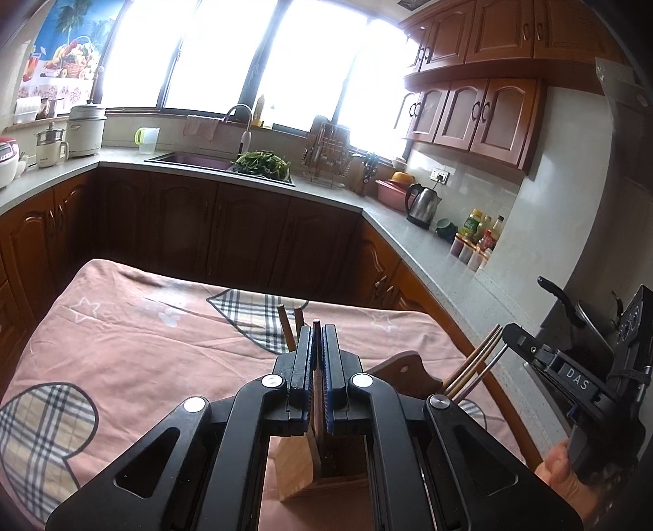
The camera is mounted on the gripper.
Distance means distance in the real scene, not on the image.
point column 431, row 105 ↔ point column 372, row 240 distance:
92.7cm
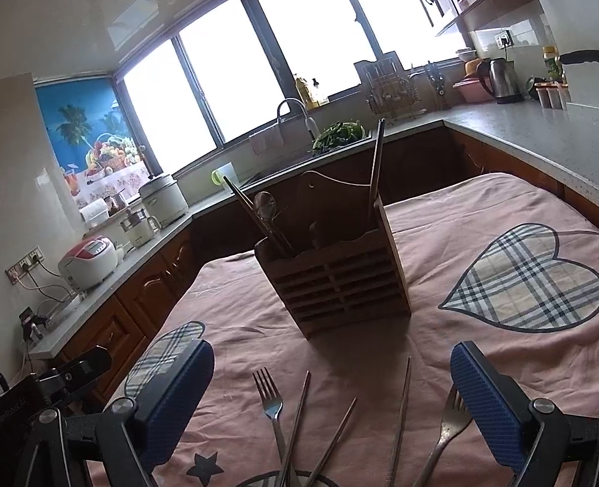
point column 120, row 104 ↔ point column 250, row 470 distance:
281.0cm
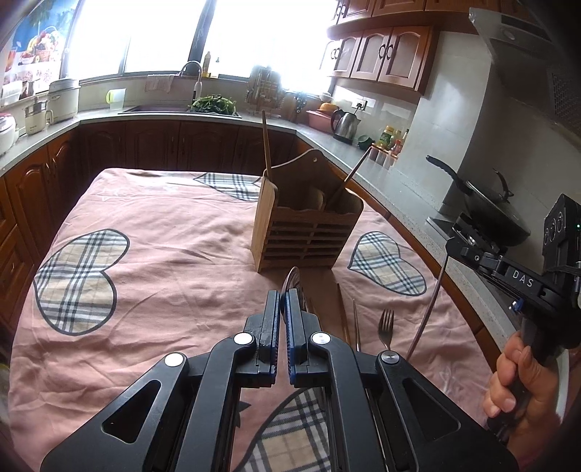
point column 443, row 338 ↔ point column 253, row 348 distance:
38.8cm
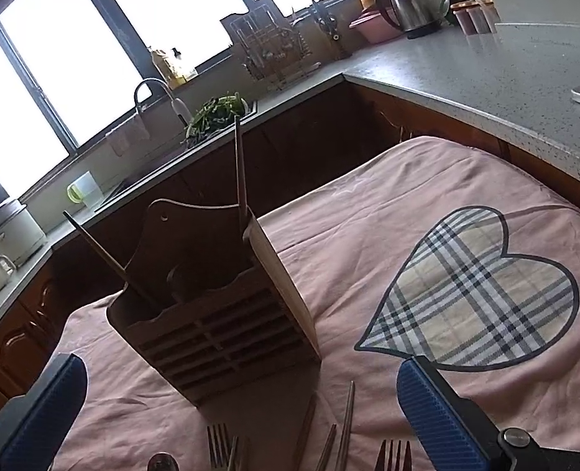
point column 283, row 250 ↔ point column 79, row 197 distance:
154.2cm
